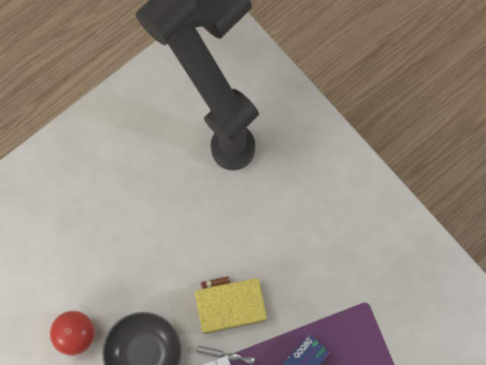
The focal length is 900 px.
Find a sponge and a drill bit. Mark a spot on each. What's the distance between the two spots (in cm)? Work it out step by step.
Sponge: at (230, 306), depth: about 153.2 cm
Drill bit: at (221, 353), depth: about 153.3 cm
Difference in the image plane: about 8.3 cm
Depth difference = 153.3 - 153.2 = 0.1 cm
Distance = sqrt(difference in the image plane^2 + depth difference^2) = sqrt(8.3^2 + 0.1^2) = 8.3 cm
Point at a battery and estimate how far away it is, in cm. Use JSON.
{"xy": [215, 282], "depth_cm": 156.1}
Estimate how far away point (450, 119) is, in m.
2.349
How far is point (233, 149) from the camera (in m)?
1.550
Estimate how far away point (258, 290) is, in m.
1.539
